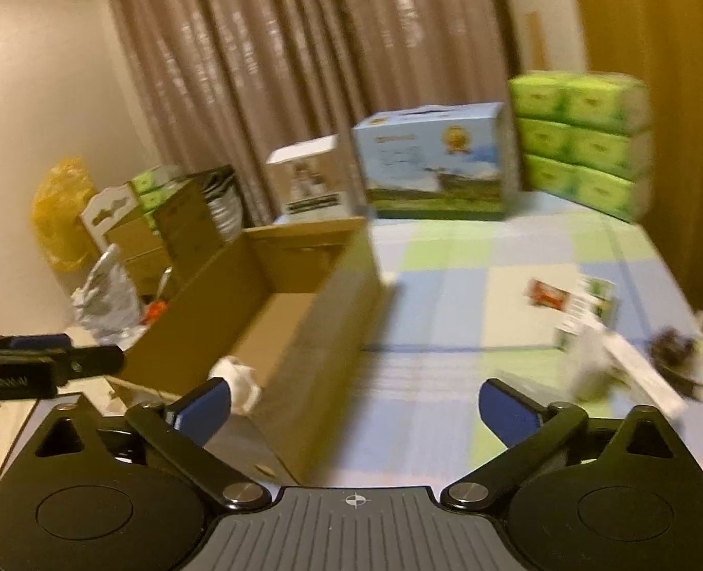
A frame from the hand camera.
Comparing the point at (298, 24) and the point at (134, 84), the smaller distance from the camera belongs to the point at (298, 24).
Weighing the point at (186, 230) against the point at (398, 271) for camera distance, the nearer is the point at (398, 271).
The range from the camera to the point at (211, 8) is 1.36 m.
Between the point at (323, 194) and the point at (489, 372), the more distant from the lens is the point at (323, 194).
